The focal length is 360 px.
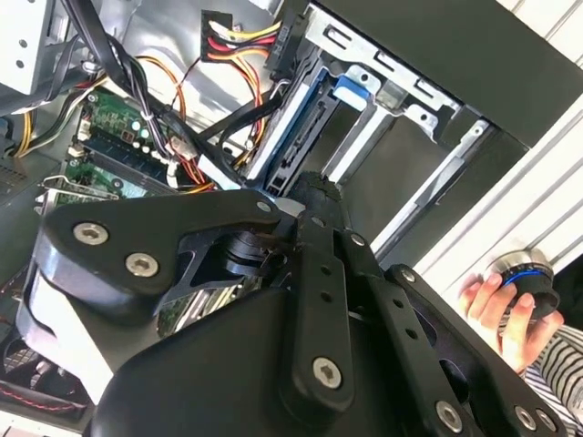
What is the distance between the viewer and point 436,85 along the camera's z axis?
0.158 meters

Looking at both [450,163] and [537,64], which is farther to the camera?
[450,163]

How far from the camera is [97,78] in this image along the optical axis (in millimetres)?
288

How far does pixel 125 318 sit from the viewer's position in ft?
0.220

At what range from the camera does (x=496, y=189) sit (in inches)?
14.67

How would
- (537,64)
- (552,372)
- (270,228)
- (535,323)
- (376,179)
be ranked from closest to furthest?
(270,228) < (537,64) < (376,179) < (535,323) < (552,372)

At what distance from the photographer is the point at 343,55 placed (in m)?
0.154

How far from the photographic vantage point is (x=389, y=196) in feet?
0.869

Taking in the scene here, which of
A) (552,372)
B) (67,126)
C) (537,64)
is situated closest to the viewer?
(537,64)

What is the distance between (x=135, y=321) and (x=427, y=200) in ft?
0.525

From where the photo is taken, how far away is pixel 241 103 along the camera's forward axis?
0.333 metres

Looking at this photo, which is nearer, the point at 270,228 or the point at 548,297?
the point at 270,228

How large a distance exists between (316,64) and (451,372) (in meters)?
0.160

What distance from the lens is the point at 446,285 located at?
0.441 m

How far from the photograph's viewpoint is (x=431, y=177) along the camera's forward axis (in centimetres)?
18.4

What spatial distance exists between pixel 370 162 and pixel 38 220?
339 millimetres

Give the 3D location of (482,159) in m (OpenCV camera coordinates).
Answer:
(0.092, -0.027, 0.171)

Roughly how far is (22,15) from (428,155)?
221 mm

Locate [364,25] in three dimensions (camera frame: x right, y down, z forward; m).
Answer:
(0.030, -0.077, 0.143)

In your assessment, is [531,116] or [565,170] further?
[565,170]

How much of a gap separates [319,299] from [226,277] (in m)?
0.039

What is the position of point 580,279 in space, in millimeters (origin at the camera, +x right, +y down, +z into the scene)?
(515, 112, 632)

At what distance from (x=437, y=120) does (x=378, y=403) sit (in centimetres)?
14.6
